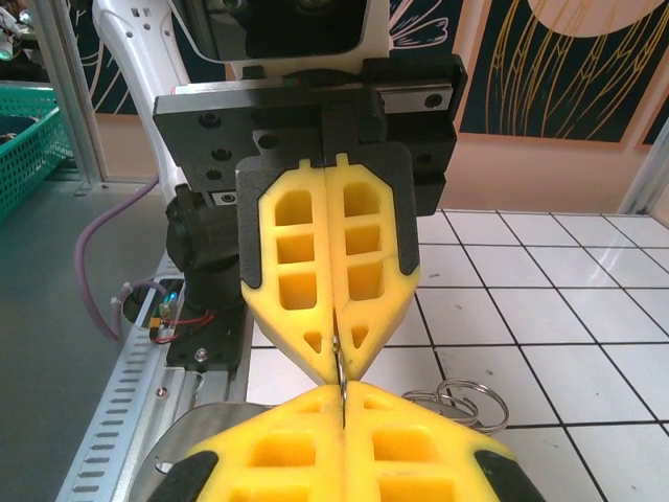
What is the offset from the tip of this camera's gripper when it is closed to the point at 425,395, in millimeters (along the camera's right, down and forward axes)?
(88, 103, 309)

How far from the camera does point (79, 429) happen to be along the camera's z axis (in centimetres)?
35.0

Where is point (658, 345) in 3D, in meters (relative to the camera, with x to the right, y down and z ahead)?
(0.382, 0.106, 0.482)

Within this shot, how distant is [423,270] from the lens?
56.7cm

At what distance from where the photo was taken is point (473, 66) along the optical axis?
2.136 feet

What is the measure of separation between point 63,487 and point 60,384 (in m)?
0.105

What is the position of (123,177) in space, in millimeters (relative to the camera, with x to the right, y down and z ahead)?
(-364, -135, 711)

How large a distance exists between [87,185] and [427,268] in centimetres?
57.0

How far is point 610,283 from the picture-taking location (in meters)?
0.575

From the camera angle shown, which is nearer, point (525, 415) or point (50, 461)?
point (50, 461)

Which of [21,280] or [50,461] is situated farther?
[21,280]

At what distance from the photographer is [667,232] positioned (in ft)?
2.314

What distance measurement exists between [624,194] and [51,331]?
0.972 meters

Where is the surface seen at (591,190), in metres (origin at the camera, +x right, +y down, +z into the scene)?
(0.500, -0.125, 0.796)

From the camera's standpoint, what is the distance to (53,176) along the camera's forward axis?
703mm

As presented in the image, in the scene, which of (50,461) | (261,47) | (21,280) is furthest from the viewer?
(21,280)

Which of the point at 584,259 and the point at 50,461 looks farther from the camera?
the point at 584,259

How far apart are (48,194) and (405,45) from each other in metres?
0.608

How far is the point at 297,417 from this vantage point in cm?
7.5

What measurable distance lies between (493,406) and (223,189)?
1.165 ft

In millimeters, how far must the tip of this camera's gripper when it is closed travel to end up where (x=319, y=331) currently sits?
25

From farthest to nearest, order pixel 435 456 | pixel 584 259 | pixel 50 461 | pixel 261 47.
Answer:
pixel 584 259 > pixel 50 461 > pixel 261 47 > pixel 435 456

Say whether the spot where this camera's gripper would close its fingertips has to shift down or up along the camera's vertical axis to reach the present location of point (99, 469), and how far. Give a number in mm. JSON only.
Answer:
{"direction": "down", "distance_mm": 134}

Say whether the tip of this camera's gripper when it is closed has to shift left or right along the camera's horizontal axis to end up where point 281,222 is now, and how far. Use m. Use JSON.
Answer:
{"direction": "left", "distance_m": 0.018}

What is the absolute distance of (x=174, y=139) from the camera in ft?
0.442

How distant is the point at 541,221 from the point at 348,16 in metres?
0.697

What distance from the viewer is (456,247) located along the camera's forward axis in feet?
2.032
